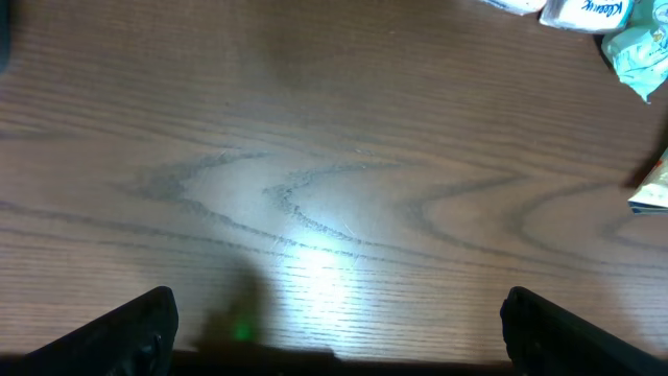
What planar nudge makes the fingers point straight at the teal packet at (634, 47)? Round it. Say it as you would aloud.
Right by twenty-two centimetres, up by six centimetres.
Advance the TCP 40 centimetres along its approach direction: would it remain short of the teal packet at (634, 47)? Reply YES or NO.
NO.
